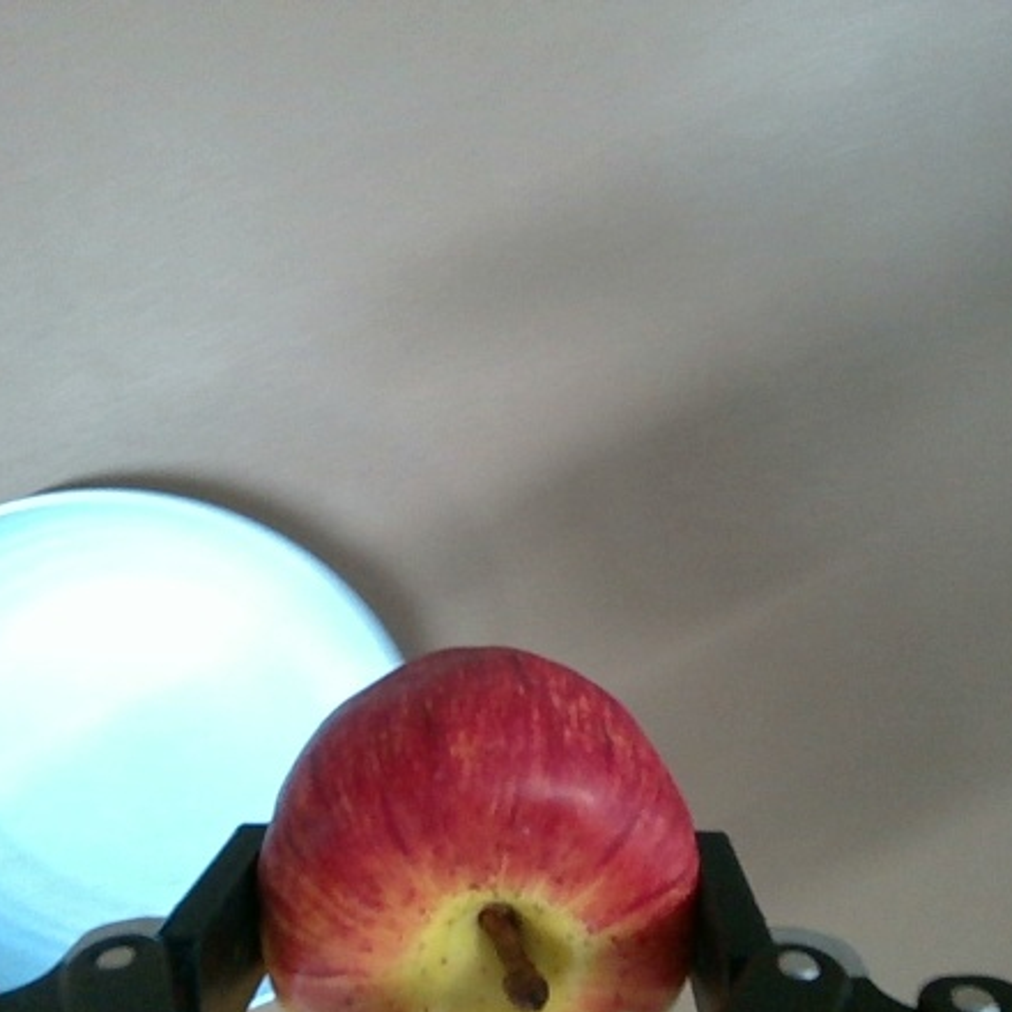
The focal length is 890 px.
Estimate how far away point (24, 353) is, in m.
0.28
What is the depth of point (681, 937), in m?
0.13
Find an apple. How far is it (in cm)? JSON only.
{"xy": [481, 861], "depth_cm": 11.9}
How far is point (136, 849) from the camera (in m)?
0.33
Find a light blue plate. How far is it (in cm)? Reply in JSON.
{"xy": [83, 684], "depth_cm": 30.8}
